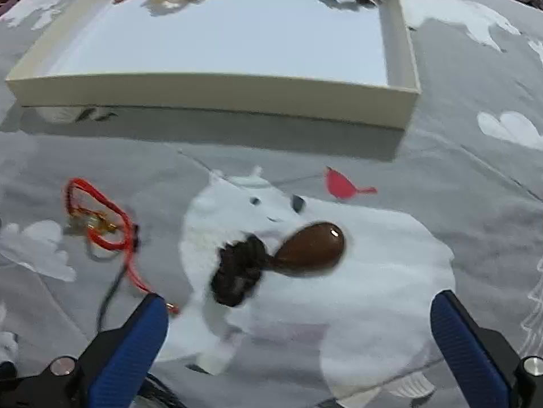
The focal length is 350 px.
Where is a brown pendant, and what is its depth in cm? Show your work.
Pixel: (313, 248)
Edge pixels: (300, 229), (312, 271)
Size in the image = sqrt((312 - 300)**2 + (271 - 229)**2) = 44 px
Real size ~ 2.2 cm
Depth = focal length * real size / size in the image = 350 * 2.2 / 44 = 17.5 cm
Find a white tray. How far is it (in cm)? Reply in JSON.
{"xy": [262, 45], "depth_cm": 27.2}
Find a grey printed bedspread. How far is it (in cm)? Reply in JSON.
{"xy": [534, 187], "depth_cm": 20.3}
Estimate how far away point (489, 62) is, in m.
0.276
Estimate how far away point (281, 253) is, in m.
0.173
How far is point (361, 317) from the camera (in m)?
0.161
